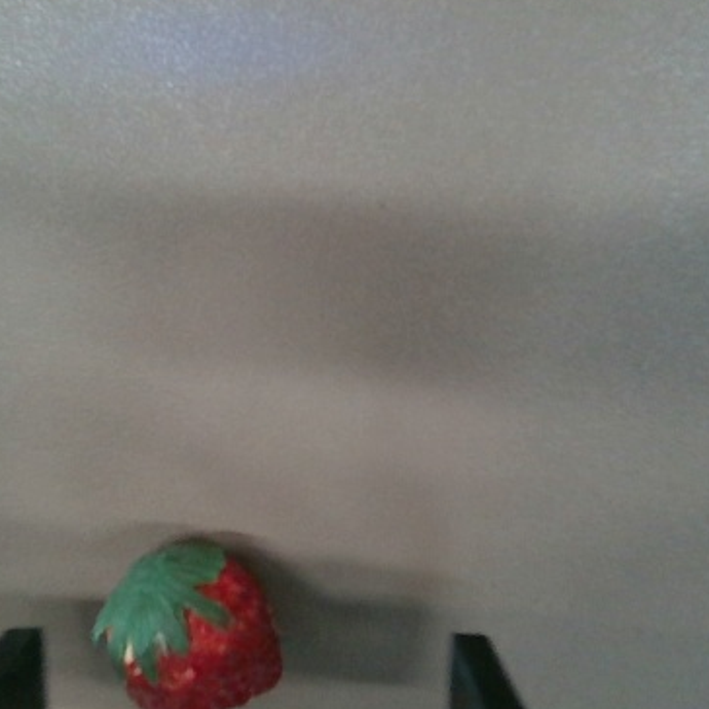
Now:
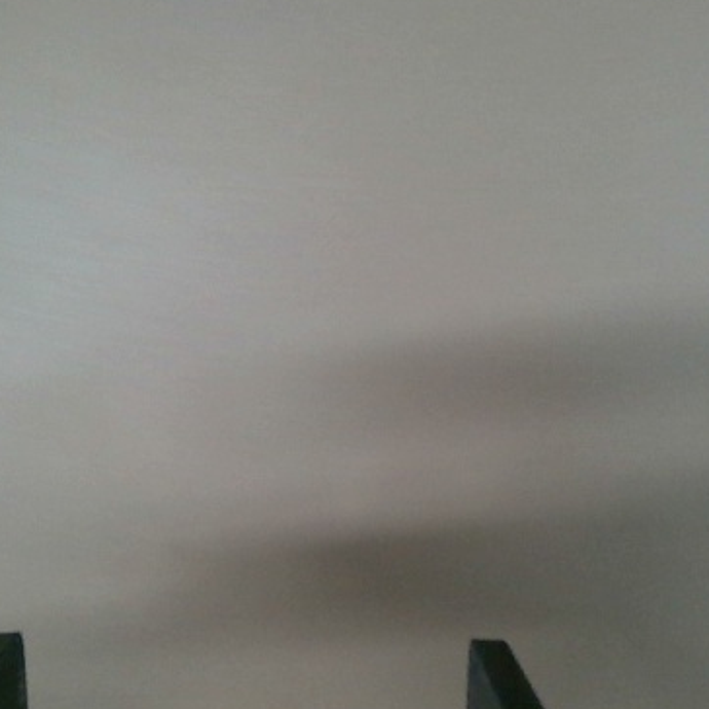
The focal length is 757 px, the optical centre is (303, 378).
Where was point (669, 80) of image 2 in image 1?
out of view
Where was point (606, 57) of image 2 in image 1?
out of view
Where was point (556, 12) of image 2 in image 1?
out of view
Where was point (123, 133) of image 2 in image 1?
out of view
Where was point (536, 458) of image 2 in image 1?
out of view
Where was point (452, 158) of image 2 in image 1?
out of view
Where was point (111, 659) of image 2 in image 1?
out of view
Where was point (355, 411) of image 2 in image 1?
out of view
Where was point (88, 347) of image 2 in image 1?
out of view
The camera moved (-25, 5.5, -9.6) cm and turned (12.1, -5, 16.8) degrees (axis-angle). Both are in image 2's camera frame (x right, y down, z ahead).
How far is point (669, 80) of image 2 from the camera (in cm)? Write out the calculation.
Same point in image 1: out of view, so can't triangulate
Estimated depth ≈ 23.7 cm
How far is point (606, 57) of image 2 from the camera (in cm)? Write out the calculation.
Same point in image 1: out of view, so can't triangulate
Estimated depth ≈ 23.8 cm
